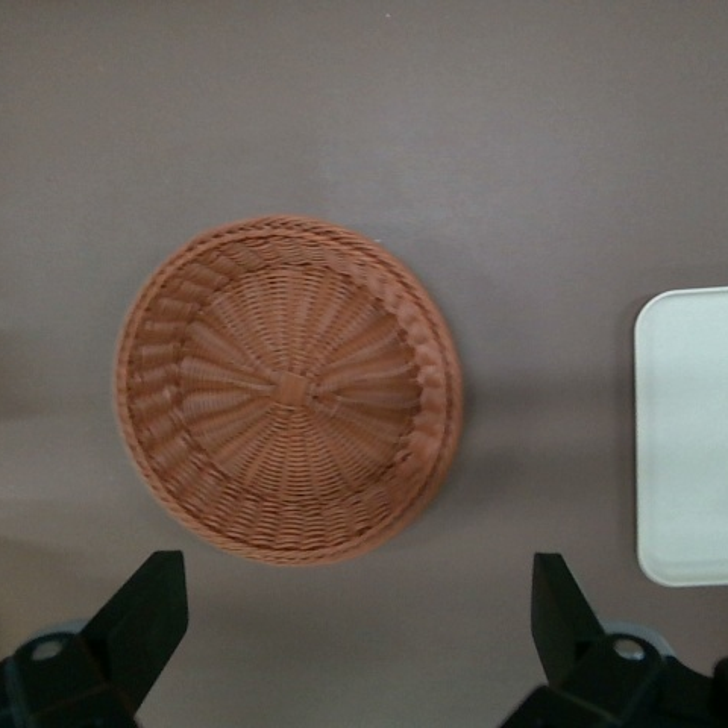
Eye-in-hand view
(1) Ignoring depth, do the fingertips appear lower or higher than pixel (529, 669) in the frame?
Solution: higher
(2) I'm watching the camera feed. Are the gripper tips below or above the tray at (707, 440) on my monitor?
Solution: below
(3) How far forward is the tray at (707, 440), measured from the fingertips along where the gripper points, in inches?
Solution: approximately 13.5 in
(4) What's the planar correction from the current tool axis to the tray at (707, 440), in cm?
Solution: 27.7 cm right; 6.6 cm down
